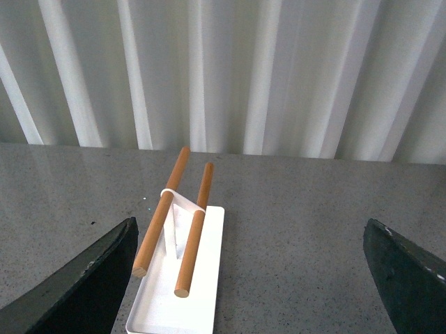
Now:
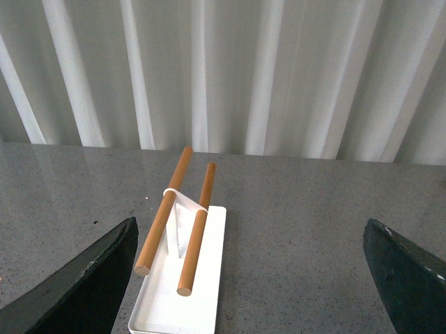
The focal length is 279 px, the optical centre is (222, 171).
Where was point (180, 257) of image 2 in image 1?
[178, 258]
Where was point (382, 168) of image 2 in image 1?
[380, 167]
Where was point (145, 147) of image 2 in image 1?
[143, 147]
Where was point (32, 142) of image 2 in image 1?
[29, 142]
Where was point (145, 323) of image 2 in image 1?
[143, 324]
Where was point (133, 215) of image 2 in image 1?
[131, 215]
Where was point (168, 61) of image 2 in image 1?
[166, 61]
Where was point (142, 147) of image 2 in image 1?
[140, 148]
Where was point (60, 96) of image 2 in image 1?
[58, 96]
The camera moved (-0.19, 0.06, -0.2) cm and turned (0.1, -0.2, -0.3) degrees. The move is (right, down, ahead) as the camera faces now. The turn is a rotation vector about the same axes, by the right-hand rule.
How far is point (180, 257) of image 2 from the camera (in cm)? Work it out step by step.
In image 1: (178, 258)
Lens distortion: small
With the camera's turn undone = (178, 258) rotated by (-0.1, 0.2, 0.3) degrees = (179, 258)
Disparity in x = 179 - 180 = -1 px, too small to triangulate
Depth by eye: about 43.4 cm
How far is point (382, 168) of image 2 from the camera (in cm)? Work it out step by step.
In image 1: (380, 167)
Lens distortion: small
With the camera's turn undone = (380, 167) rotated by (-0.1, 0.2, 0.3) degrees = (381, 168)
Disparity in x = 381 - 382 = -1 px, too small to triangulate
Depth by eye: about 71.3 cm
